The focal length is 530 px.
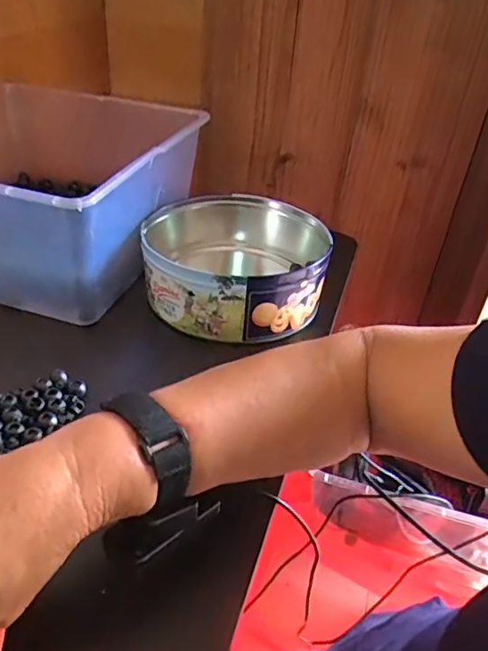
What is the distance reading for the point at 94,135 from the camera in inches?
27.78

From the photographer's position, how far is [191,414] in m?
0.303

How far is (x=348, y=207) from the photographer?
2.808ft

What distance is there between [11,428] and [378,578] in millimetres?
499

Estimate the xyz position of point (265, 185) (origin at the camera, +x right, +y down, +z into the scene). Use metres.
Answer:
(0.032, -0.205, 0.779)

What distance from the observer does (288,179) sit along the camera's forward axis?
0.803 meters

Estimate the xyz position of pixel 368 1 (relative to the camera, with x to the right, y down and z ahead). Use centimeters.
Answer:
(15.0, -39.2, 65.3)

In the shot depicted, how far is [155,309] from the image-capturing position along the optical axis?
1.776ft

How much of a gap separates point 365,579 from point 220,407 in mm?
490

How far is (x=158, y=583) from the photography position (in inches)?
13.90

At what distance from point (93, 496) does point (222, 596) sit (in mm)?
152

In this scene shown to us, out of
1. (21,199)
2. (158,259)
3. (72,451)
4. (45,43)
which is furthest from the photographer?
(45,43)

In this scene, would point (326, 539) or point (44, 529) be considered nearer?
point (44, 529)

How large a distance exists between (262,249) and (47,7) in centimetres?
46.6

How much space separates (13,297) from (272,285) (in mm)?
264

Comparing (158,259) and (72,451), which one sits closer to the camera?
(72,451)

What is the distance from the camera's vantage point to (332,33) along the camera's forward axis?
67.0cm

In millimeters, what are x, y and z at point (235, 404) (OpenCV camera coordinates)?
(-5, 46, 310)

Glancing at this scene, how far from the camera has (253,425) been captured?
30.8cm

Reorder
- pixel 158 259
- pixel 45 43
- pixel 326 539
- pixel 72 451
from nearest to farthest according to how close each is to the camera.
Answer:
pixel 72 451, pixel 158 259, pixel 326 539, pixel 45 43

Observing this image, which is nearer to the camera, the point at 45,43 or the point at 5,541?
the point at 5,541

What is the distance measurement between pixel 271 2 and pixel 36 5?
32.2cm

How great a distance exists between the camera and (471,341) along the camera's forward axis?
0.987 ft
